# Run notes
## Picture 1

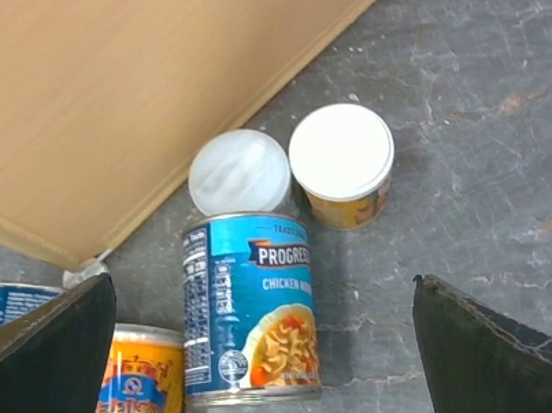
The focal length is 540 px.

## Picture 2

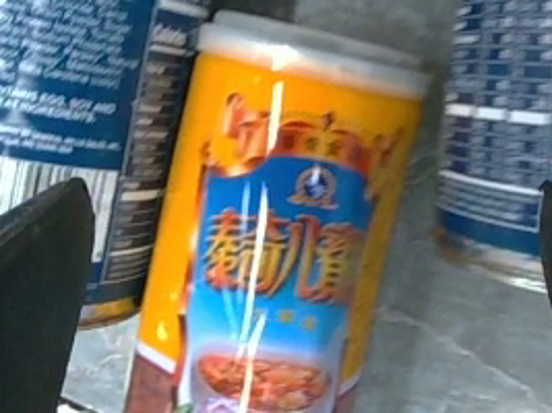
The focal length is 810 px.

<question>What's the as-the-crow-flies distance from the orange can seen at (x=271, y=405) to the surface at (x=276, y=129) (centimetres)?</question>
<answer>About 7.0 cm apart.</answer>
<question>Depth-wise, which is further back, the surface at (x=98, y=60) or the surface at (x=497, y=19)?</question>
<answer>The more distant is the surface at (x=98, y=60).</answer>
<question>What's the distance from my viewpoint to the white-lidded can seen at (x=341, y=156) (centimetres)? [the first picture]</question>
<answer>The camera is 34.0 cm from the white-lidded can seen at (x=341, y=156).</answer>
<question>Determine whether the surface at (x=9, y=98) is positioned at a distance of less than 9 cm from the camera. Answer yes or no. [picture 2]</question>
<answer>No.</answer>
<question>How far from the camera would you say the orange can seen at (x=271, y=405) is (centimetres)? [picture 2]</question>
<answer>21.0 cm from the camera.</answer>
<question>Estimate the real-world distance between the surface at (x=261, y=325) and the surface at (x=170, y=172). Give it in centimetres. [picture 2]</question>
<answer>About 5.0 cm.</answer>
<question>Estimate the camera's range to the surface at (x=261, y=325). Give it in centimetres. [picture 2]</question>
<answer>I'd say 20.7 cm.</answer>
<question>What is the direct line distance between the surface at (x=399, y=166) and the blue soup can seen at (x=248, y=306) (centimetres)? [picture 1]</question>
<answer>That's roughly 17.5 cm.</answer>
